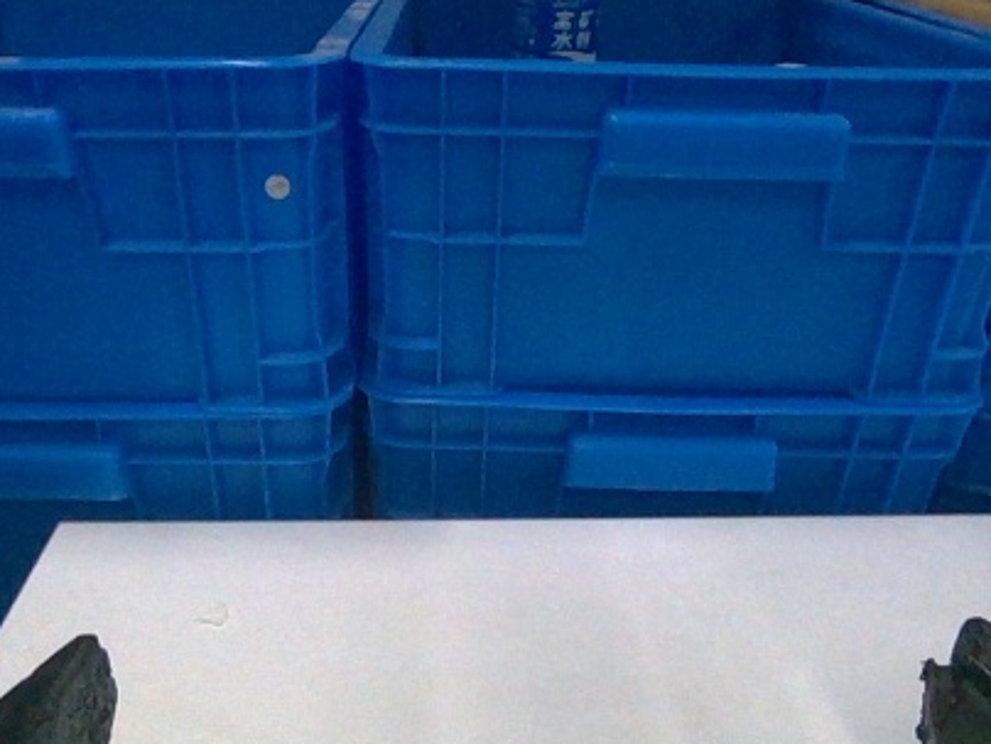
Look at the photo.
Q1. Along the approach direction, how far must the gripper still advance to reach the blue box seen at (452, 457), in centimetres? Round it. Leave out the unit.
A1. 37

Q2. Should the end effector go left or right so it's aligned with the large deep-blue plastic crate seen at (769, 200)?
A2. right

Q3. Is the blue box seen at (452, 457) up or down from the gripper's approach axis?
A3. down

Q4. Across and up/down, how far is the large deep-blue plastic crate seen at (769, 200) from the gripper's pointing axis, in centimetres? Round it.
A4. right 14 / down 6

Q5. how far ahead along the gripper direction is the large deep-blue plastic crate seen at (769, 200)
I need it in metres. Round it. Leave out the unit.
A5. 0.37

